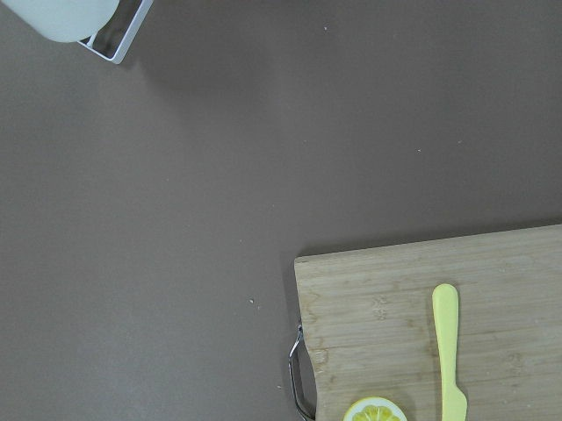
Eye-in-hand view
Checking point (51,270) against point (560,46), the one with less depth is point (560,46).
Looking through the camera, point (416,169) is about 14.3 in away.
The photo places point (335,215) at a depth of 14.7 in.
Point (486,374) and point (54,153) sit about 17.6 in from each other.
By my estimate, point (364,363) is 14.7 in from the camera.
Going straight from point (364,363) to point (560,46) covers 12.7 in.
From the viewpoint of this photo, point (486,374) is 14.5 in away.
